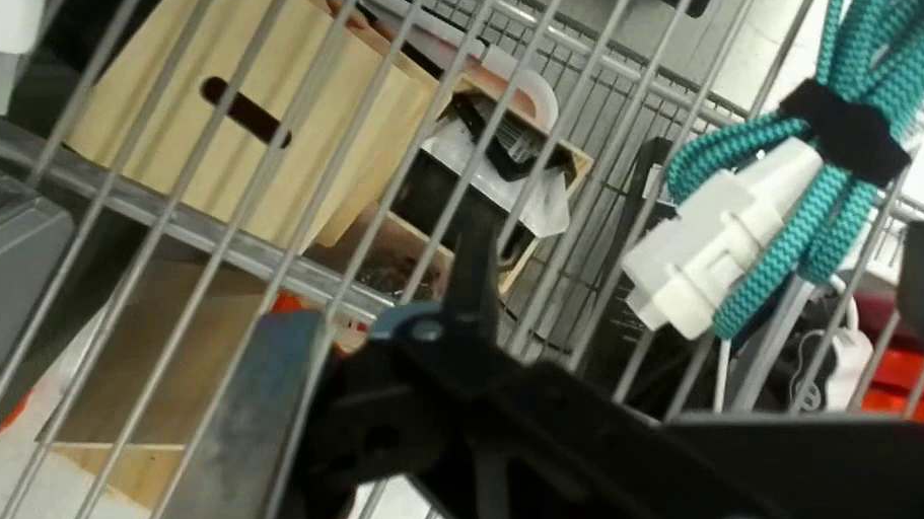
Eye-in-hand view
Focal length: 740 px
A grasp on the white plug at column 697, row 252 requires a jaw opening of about 3 cm.
